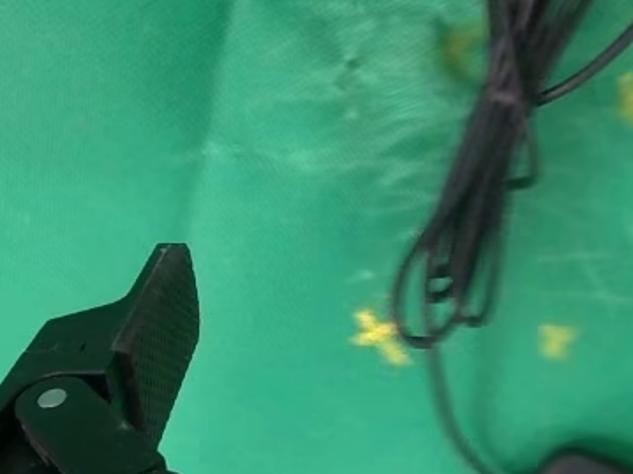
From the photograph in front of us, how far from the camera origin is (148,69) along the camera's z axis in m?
0.19

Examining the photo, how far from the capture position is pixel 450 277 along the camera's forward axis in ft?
0.68

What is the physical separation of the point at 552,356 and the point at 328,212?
0.09 metres

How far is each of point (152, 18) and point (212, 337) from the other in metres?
0.09

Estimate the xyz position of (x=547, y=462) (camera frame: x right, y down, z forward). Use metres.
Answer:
(0.078, 0.076, 0.253)

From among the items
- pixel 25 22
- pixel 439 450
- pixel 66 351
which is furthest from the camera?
pixel 439 450

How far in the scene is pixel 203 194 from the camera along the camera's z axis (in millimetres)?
205

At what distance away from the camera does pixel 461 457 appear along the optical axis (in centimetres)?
24.8

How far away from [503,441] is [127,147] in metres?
0.15

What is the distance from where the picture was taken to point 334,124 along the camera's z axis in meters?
0.20

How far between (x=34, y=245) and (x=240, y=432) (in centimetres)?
8.0

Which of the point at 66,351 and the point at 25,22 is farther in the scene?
the point at 25,22

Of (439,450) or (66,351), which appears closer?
(66,351)

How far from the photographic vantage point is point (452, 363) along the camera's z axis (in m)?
0.23

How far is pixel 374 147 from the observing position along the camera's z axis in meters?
0.21

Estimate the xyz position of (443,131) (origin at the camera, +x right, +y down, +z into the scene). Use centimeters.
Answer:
(3.5, -2.9, 20.8)

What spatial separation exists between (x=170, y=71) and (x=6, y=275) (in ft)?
0.22

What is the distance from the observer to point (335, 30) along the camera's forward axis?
7.66 inches

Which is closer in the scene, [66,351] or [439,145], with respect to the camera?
[66,351]

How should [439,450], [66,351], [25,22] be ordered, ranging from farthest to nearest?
[439,450] → [25,22] → [66,351]

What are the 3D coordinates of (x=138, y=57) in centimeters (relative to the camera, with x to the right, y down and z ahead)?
(-4.3, -4.4, 19.0)

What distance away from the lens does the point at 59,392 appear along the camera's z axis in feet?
0.34
